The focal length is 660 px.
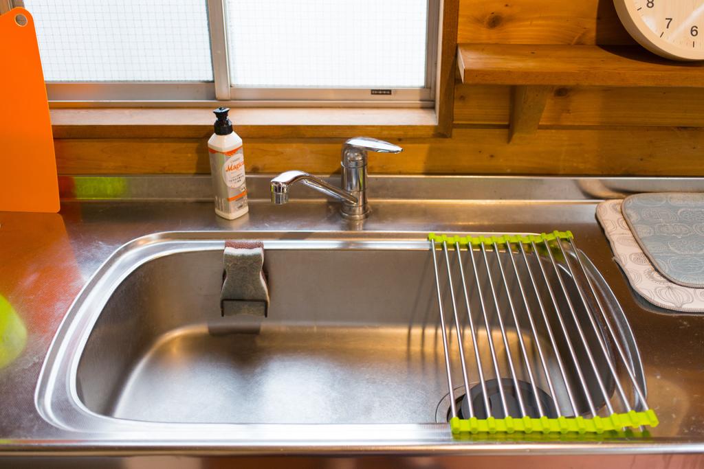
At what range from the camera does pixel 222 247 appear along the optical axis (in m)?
1.24

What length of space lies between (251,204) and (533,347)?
64 centimetres

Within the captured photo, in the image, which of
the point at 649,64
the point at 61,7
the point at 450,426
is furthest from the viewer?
the point at 61,7

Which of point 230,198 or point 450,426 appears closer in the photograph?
point 450,426

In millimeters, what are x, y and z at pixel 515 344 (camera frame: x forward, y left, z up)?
(1274, -317, -213)

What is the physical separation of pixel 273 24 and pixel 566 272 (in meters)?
0.76

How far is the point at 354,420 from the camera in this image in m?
1.09

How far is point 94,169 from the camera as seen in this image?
1383mm

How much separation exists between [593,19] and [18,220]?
1172 millimetres

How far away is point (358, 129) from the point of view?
52.2 inches

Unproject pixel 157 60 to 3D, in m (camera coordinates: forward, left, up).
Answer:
(1.41, 0.42, 0.37)

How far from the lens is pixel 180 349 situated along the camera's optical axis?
1.27 meters

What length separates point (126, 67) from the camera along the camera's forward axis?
4.64 feet

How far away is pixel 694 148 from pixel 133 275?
112 centimetres

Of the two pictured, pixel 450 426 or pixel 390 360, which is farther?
pixel 390 360

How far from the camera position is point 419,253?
1240 millimetres

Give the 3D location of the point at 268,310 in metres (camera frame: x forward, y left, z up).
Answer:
(1.28, 0.16, -0.15)

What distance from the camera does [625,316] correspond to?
1018mm

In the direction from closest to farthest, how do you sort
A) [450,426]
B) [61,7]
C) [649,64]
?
[450,426] → [649,64] → [61,7]

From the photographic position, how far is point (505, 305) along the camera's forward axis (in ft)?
4.13

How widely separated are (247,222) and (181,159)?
0.68ft

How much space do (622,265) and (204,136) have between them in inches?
32.8

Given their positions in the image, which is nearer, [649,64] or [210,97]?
[649,64]
